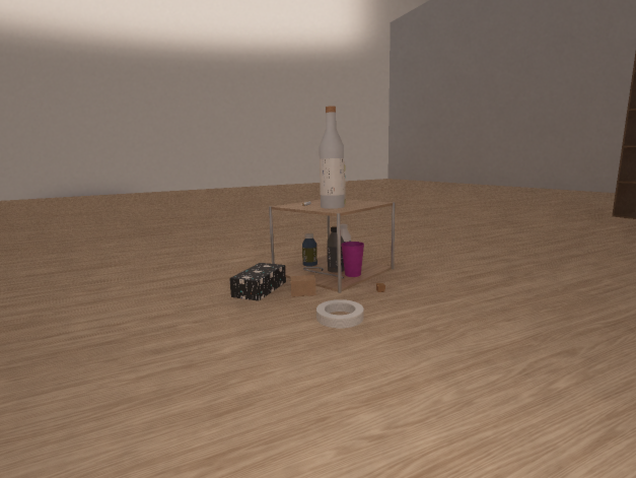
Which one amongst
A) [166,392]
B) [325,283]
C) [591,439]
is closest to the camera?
[591,439]

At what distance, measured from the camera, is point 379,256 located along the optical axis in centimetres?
145.4

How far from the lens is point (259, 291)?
40.26 inches

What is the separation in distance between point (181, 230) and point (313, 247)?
111.0 centimetres

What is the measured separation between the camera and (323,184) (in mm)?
1128

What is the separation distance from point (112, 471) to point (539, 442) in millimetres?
562

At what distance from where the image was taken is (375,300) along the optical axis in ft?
3.297

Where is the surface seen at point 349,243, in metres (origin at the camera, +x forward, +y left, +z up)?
(1.217, -0.104, -0.013)

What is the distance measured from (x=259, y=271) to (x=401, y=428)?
0.665m

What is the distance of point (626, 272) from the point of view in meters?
1.182

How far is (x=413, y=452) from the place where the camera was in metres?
0.489

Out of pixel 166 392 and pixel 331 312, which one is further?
pixel 331 312

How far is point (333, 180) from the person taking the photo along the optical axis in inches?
43.80

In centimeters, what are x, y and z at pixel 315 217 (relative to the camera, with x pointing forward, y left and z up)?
(244.1, 1.3, 14.2)

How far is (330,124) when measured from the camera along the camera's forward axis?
43.29 inches

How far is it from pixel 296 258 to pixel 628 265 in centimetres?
115.6

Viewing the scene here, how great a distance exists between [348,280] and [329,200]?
256 millimetres

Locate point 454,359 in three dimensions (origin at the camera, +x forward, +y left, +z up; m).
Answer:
(0.707, -0.262, -0.230)

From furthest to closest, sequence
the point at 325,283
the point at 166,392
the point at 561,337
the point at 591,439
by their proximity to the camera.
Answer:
the point at 325,283 > the point at 561,337 > the point at 166,392 > the point at 591,439

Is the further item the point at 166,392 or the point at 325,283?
the point at 325,283

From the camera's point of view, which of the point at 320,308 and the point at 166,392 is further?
the point at 320,308

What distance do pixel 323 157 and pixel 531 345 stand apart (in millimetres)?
718

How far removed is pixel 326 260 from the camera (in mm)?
1386
